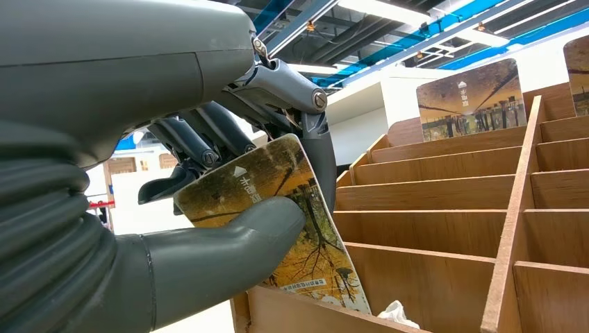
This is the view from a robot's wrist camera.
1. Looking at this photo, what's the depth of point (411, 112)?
0.482 m
